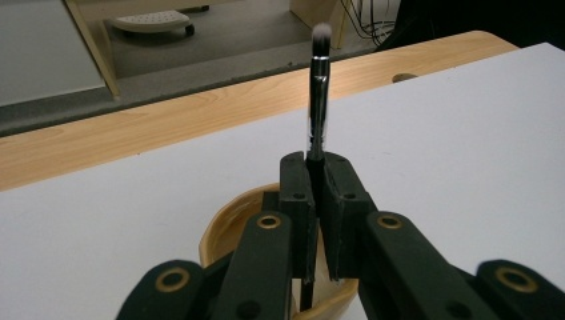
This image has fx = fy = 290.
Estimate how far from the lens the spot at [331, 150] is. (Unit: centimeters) Close to 27.8 centimeters.
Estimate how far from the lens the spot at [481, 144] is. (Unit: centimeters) Close to 29.2 centimeters.
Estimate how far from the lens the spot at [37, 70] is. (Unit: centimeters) Close to 105.5 centimeters.
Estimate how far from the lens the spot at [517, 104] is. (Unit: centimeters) Close to 33.9 centimeters.
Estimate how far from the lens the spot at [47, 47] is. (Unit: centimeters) Close to 101.7 centimeters.
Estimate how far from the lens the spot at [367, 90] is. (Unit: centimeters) Close to 37.8 centimeters.
